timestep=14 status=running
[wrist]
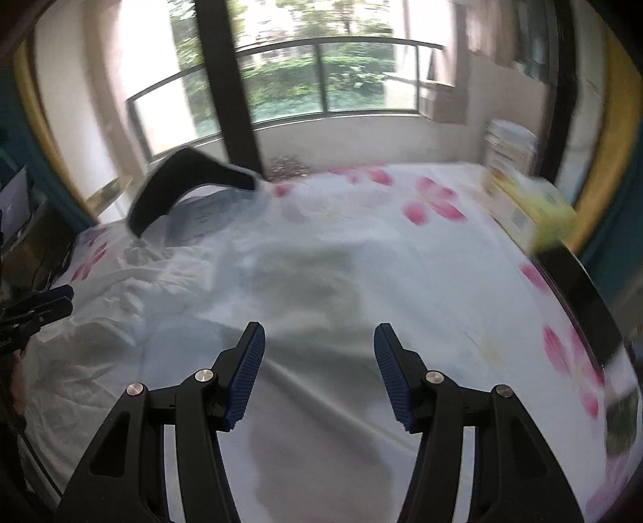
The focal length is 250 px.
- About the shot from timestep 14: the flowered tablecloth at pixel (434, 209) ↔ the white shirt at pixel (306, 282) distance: 184 mm
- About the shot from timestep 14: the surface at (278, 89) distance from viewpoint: 1407 mm
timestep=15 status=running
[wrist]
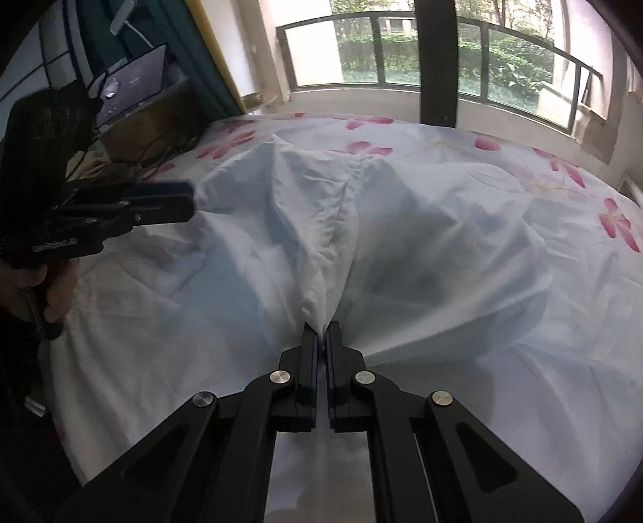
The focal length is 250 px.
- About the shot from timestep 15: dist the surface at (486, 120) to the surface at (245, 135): 1613 mm
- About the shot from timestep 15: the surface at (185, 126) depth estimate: 450 mm
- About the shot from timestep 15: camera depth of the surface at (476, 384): 98 mm
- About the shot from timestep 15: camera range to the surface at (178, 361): 137 mm
